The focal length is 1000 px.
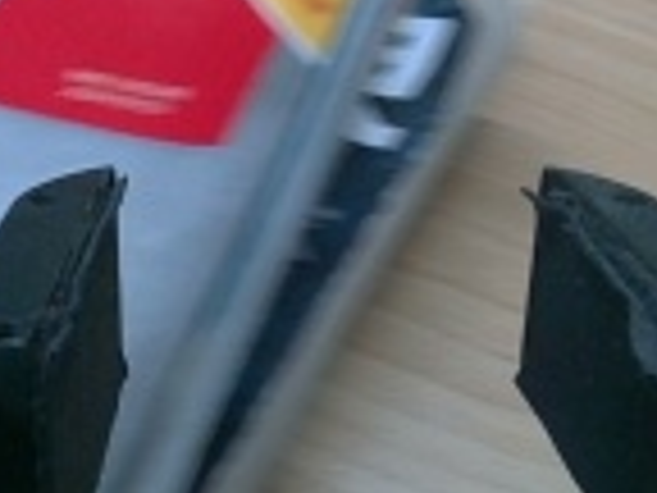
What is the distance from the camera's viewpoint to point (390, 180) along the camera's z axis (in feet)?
0.522

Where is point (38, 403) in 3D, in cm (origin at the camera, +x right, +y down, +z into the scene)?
(-2.1, 1.1, 7.1)

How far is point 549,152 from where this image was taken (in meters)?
0.199

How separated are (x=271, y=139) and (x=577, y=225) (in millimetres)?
74

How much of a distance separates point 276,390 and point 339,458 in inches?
1.10

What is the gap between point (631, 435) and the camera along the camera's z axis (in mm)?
84

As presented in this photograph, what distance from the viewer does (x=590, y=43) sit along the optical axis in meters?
0.216

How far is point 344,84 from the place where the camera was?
0.536 ft

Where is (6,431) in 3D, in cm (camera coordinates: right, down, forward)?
(-2.3, 1.3, 7.1)

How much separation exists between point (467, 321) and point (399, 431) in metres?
0.024

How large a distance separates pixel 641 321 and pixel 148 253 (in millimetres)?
84

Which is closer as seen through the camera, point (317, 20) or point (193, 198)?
point (193, 198)

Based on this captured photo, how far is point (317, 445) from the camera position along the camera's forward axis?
0.164m

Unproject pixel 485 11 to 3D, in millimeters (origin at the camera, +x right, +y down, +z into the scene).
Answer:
(27, -41, 173)

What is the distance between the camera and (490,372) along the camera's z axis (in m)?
0.171

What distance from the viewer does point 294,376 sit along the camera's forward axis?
0.144m

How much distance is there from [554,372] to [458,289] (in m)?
0.083

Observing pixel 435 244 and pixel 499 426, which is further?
pixel 435 244

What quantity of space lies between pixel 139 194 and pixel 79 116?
0.78 inches

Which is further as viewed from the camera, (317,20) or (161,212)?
(317,20)

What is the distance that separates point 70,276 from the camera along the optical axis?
8.1 cm
